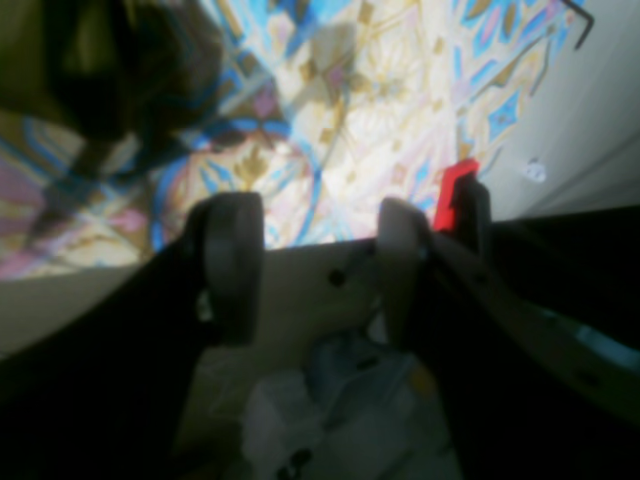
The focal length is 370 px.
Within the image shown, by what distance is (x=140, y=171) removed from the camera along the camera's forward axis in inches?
5.19

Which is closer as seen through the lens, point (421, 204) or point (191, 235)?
point (191, 235)

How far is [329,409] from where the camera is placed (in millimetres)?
1512

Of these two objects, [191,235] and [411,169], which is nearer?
[191,235]

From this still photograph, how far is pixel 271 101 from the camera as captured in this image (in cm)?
14.6

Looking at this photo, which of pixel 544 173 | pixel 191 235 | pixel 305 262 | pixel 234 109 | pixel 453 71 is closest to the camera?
pixel 191 235

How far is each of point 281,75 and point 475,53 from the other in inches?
4.79

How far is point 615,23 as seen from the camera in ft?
0.890

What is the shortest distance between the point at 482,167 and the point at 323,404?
4.826 feet

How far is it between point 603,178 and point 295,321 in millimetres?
1144

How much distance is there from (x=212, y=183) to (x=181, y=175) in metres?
0.013

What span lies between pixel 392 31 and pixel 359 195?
8.3cm

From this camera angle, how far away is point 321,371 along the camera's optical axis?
1558 millimetres

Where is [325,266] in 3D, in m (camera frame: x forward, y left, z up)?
(1.330, -0.018, -0.096)

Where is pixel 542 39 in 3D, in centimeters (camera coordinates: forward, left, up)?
(23.0, -13.9, 12.6)

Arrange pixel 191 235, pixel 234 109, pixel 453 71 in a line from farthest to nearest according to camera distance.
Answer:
1. pixel 453 71
2. pixel 234 109
3. pixel 191 235

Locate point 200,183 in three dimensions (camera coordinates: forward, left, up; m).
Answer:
(0.149, 0.049, 0.023)

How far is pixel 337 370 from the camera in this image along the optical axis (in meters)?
1.487

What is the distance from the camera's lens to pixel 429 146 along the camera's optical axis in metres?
0.224

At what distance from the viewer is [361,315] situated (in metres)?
1.667

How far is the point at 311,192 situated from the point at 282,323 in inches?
49.58

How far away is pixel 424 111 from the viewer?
203mm

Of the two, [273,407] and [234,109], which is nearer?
[234,109]
